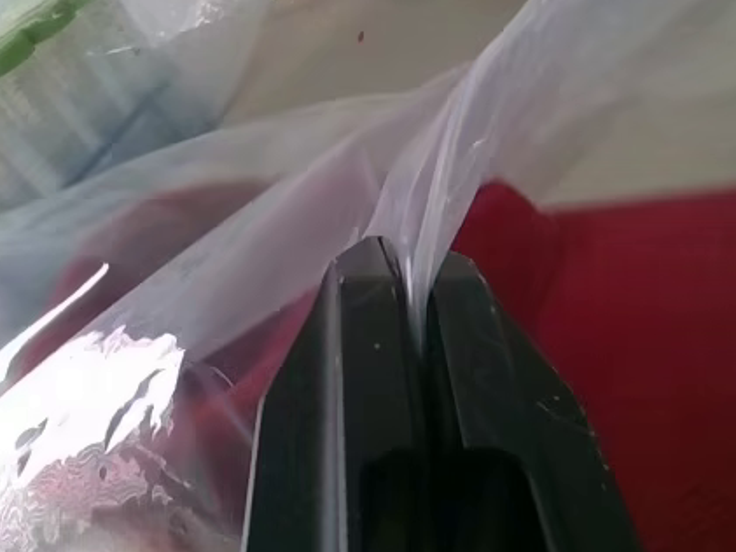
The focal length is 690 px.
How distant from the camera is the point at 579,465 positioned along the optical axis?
6.4cm

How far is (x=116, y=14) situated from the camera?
12.59 inches

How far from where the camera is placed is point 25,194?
0.293 metres

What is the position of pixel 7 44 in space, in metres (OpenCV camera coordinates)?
(-0.158, -0.102, 0.286)

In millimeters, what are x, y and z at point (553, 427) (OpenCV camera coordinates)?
(17, 14, 66)

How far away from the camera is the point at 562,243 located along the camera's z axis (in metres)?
0.147

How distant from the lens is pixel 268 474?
62 millimetres

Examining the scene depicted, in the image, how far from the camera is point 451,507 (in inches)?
2.58

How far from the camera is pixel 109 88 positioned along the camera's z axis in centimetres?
32.3

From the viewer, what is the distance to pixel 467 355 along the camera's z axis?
0.070 m

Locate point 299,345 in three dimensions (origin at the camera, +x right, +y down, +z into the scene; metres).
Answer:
(-0.007, 0.007, 0.073)

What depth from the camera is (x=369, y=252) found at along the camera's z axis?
0.282 feet
